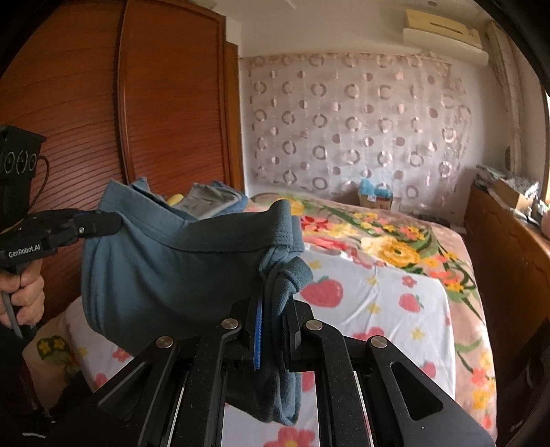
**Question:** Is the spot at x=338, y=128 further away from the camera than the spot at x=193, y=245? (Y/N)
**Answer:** Y

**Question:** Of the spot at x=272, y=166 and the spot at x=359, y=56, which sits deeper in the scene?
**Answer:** Looks like the spot at x=272, y=166.

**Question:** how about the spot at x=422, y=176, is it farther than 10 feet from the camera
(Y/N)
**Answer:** N

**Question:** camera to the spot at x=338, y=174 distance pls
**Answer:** 6.4 feet, roughly.

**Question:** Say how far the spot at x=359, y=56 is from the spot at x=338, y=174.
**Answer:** Best guess: 4.0 feet.

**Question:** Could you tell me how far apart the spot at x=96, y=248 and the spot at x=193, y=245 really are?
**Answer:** 0.3 feet or so.

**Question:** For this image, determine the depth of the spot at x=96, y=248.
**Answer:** The camera is 0.5 feet from the spot at x=96, y=248.

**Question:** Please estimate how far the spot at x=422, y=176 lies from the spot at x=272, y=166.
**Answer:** The distance is about 5.1 feet.

